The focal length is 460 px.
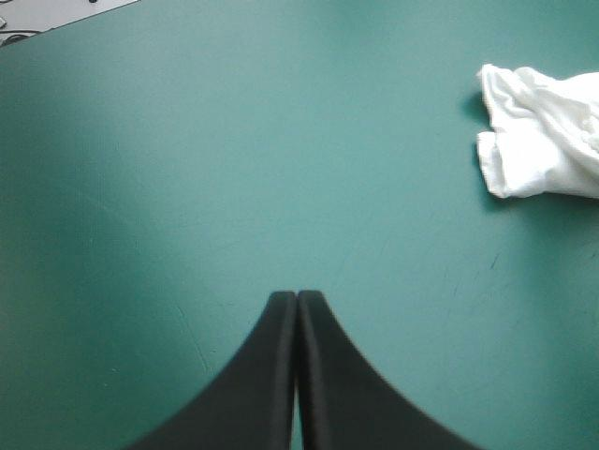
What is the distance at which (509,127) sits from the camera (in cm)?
52.9

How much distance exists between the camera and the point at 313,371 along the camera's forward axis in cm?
8.0

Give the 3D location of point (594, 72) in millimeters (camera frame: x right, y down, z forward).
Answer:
(343, -148, 536)

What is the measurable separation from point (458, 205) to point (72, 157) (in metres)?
0.425

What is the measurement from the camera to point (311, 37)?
23.65 inches

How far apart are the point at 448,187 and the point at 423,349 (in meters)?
0.180

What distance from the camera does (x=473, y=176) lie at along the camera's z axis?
0.520 metres

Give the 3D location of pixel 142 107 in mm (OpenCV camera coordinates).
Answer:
(-179, -111, 545)

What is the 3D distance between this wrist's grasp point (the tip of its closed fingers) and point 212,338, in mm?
339

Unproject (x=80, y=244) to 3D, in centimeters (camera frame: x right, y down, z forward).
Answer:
(-21.7, 4.3, 47.1)

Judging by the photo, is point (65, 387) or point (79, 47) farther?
point (79, 47)

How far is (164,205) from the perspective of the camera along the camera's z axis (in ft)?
1.613

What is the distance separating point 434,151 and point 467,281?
154mm

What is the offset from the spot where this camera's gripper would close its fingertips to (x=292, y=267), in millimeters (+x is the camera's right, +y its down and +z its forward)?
(-5, 35, 347)

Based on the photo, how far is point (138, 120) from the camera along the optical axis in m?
0.536

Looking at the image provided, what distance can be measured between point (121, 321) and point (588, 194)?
1.615 feet

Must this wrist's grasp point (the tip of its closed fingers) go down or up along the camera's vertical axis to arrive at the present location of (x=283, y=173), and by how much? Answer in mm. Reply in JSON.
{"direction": "up", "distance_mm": 63}

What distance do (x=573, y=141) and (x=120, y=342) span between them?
490mm

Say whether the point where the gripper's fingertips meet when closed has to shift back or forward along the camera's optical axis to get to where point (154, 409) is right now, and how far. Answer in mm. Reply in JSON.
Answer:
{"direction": "forward", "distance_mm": 289}

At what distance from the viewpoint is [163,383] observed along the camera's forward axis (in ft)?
1.370

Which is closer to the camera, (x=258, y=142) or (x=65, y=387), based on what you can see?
(x=65, y=387)

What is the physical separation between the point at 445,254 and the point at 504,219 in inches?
3.14

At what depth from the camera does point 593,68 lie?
23.43 inches

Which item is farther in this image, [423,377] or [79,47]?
[79,47]

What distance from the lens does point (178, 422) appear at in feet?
0.212
